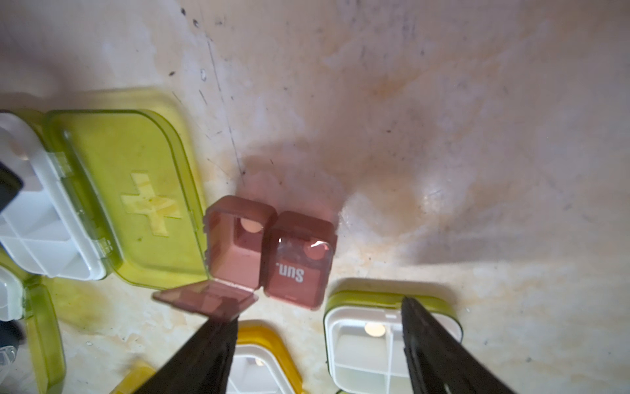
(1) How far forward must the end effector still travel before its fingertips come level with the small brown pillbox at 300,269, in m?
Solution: 0.009 metres
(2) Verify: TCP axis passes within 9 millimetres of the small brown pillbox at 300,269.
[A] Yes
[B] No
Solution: B
